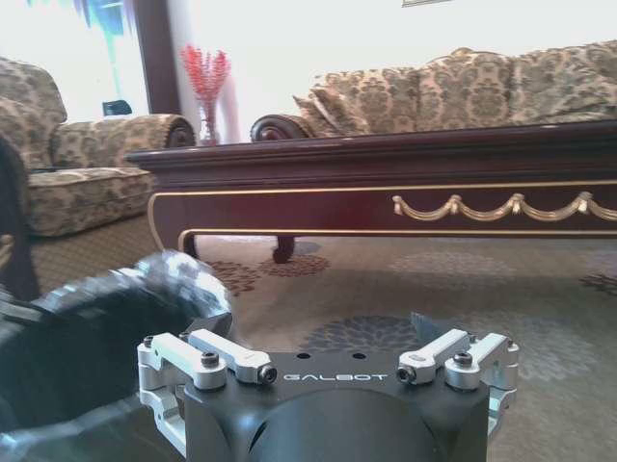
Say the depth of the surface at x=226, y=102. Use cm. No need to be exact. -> 295 cm
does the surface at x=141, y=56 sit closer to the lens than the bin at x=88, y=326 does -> No
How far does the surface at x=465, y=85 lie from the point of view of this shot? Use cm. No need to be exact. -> 221 cm
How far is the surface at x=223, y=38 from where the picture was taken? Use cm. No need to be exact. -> 284 cm
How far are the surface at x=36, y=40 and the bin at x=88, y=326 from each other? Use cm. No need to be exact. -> 363 cm
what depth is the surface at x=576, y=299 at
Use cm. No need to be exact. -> 110 cm
